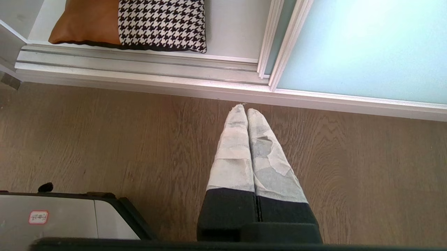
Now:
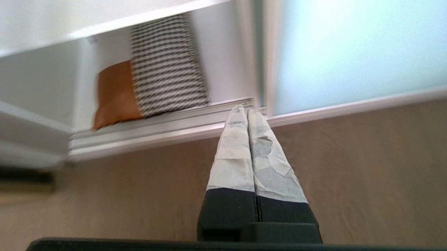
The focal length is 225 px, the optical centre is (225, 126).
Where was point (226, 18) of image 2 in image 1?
out of view
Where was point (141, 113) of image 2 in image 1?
[121, 38]
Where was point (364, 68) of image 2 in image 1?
[418, 46]
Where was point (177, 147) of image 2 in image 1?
[153, 97]
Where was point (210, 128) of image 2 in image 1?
[199, 83]
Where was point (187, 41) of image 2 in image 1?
out of view
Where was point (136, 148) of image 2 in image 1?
[102, 84]
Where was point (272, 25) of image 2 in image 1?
out of view
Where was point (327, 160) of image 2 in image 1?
[322, 157]
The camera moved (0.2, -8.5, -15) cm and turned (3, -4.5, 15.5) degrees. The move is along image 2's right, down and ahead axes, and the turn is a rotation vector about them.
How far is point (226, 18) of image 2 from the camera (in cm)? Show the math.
Same point in image 1: out of view, so can't triangulate
Depth ≈ 94.6 cm
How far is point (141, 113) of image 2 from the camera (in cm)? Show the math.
Same point in image 1: (121, 38)
Lens distortion: small
Without the rotation = (121, 38) rotated by (-3, 4.5, -15.5) degrees = (126, 81)
Disparity in y = 81 − 113 = -32 px
Pixels from centre = 81 − 126 = -45 px
Depth = (focal length × move down − pixels from centre × move ahead) ÷ disparity = (225 × (-8.5) − (-45) × (-15)) ÷ (-32) = (-1912.5 − 675) ÷ (-32) = -2587.5 ÷ (-32) = 80.9 cm
